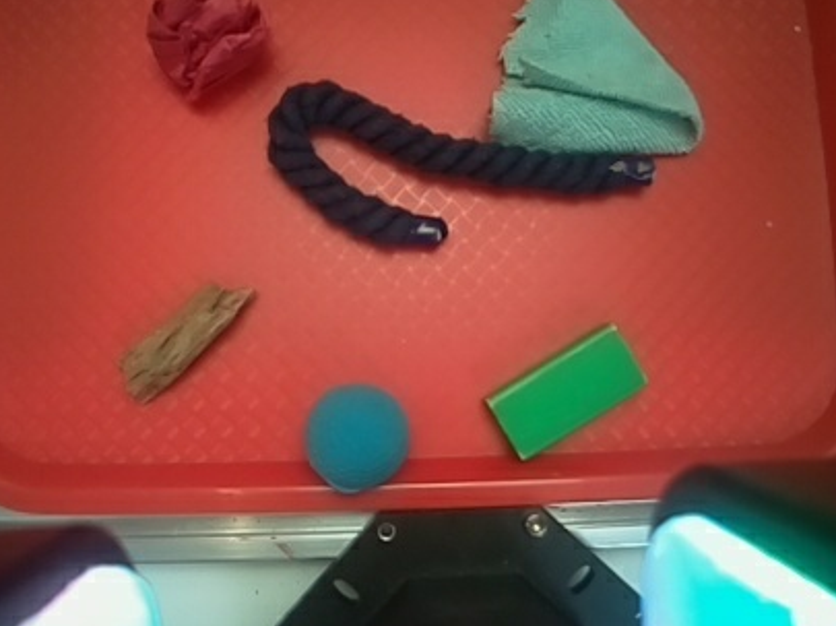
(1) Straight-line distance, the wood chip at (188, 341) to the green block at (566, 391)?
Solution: 15.6 centimetres
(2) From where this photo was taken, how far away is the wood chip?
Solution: 27.8 centimetres
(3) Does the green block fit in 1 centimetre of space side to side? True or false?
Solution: false
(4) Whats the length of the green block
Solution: 6.3 centimetres
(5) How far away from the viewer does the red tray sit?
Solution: 29.4 centimetres
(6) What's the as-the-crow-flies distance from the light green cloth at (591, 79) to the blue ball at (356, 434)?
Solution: 17.3 centimetres
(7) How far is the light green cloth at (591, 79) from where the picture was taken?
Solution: 27.9 centimetres
